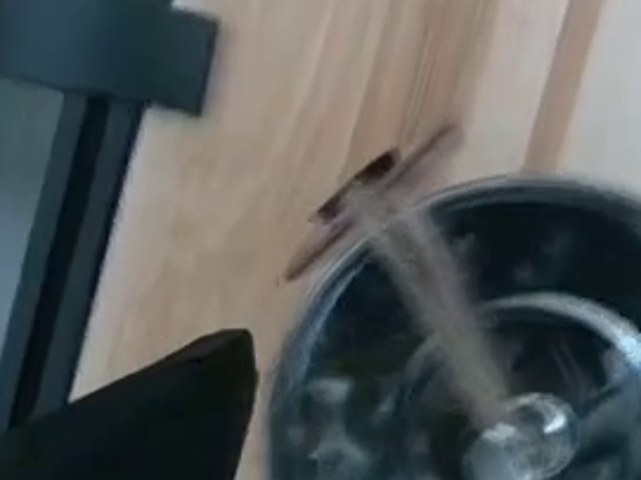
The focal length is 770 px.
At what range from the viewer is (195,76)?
0.667 ft

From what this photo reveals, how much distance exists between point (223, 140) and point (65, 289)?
0.187 feet

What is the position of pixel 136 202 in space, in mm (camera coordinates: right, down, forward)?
(-46, -10, 212)

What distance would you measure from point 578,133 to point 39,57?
0.444ft

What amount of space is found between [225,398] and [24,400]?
13.8 cm

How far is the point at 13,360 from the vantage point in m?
0.222

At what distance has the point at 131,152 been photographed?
0.694 ft

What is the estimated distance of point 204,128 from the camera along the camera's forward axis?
207mm

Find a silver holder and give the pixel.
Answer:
(528,445)

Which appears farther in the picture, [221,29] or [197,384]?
[221,29]

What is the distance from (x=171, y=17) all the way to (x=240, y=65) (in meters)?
0.020

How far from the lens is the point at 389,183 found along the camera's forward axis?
0.643ft

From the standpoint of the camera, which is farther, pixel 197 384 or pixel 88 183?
pixel 88 183

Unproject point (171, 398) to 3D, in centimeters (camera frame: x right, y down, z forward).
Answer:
(-1.6, 1.7, 8.8)

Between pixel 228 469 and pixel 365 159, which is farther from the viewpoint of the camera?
pixel 365 159

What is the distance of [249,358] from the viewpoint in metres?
0.111

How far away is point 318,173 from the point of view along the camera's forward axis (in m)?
0.200

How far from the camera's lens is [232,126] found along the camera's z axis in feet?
0.673
